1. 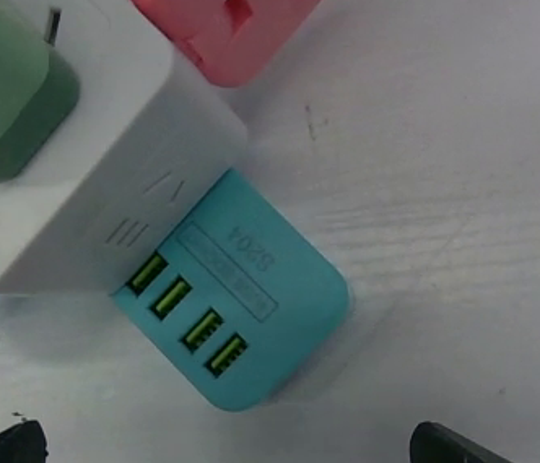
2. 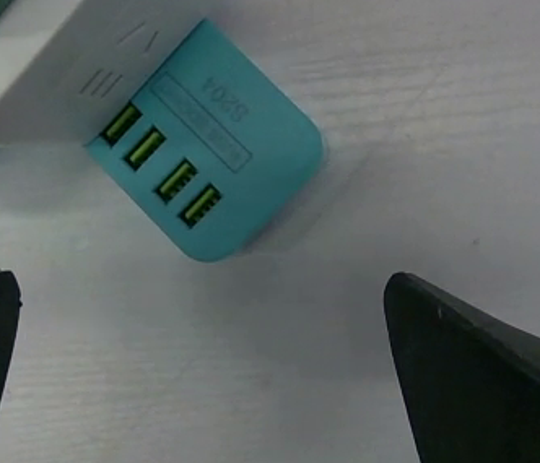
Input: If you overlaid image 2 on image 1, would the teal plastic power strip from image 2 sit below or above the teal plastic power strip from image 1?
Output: above
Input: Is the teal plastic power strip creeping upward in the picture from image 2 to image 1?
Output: no
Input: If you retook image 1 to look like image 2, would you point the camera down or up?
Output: down
